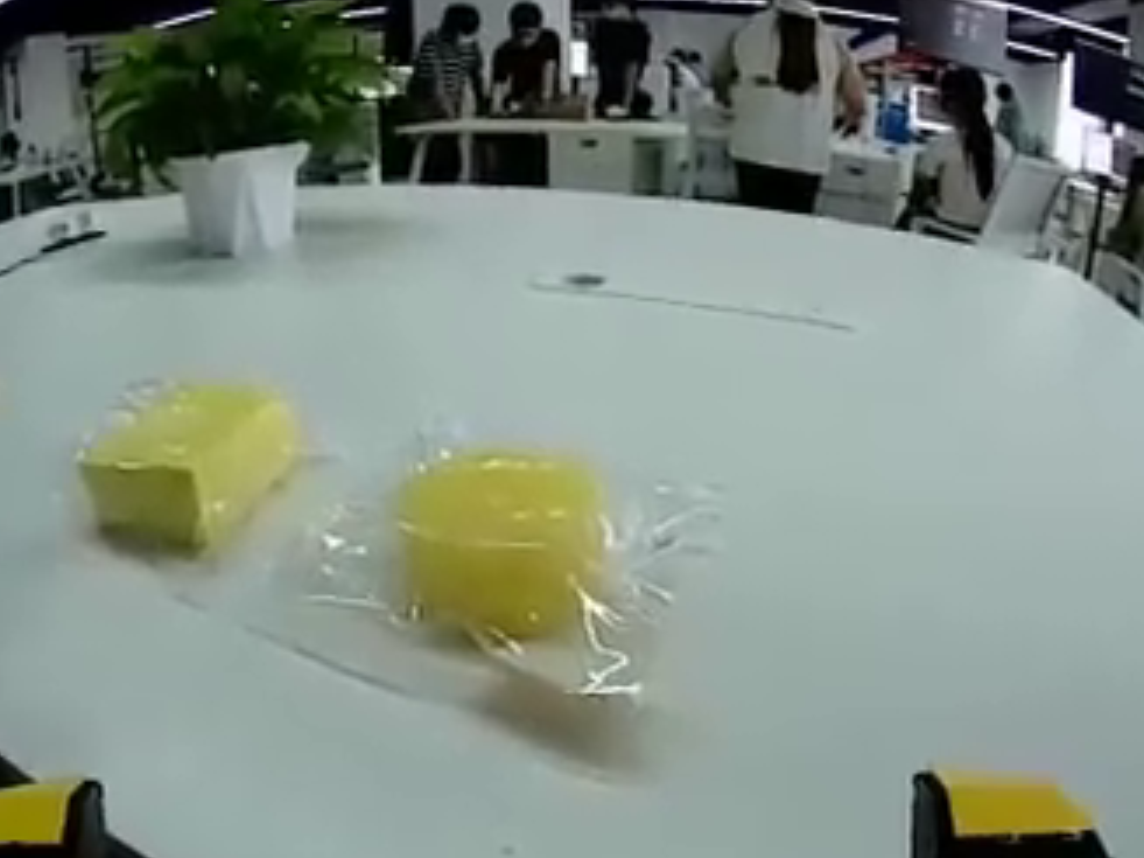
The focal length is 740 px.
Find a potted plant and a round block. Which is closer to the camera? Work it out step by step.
Potted plant: pixel (236, 103), depth ≈ 71.5 cm
Round block: pixel (505, 537), depth ≈ 25.3 cm
Comparison: 25.3 < 71.5
Closer to the camera: round block
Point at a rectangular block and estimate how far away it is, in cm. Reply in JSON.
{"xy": [190, 460], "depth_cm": 29.4}
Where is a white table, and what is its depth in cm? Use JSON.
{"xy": [1030, 548], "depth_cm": 29.3}
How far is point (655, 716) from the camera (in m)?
0.226
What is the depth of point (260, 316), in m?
0.610
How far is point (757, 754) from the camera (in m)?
0.210
